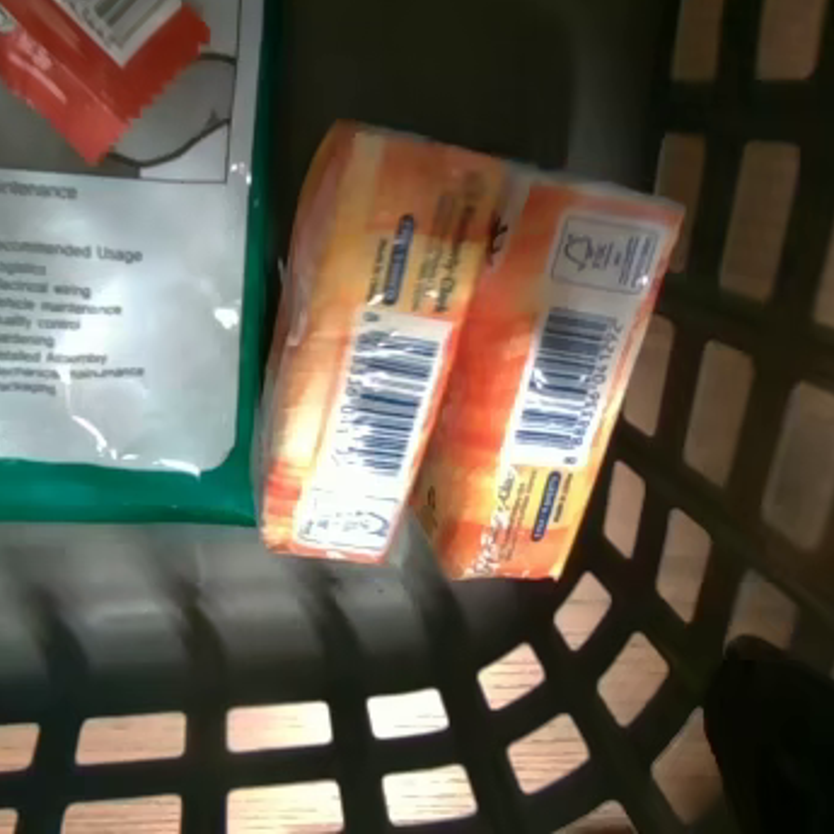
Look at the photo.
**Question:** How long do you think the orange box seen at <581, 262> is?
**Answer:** 0.08 m

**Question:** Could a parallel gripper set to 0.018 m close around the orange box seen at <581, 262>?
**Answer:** no

